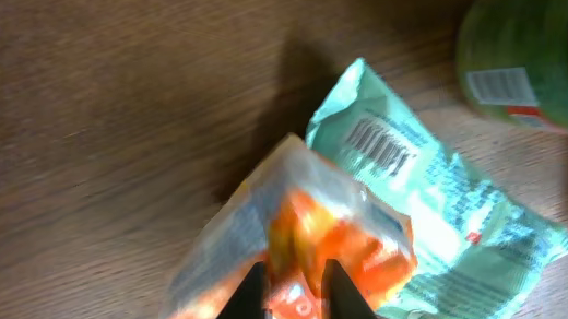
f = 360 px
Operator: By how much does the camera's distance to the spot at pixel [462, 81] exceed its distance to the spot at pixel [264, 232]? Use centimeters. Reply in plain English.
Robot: It's 5.0 centimeters deeper.
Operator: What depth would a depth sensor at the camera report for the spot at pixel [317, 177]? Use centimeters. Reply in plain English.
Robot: The spot at pixel [317, 177] sits about 10.1 centimeters away.
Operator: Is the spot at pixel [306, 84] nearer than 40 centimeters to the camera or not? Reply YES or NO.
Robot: YES
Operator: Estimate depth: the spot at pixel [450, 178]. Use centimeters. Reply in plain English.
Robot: Approximately 13.5 centimeters.
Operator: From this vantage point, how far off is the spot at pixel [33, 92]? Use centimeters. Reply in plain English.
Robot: I'd estimate 14.1 centimeters.
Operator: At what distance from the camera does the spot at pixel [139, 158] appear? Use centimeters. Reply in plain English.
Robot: It's about 14.9 centimeters away.
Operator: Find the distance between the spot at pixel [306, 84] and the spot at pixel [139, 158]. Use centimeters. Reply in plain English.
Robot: It comes to 7.6 centimeters.
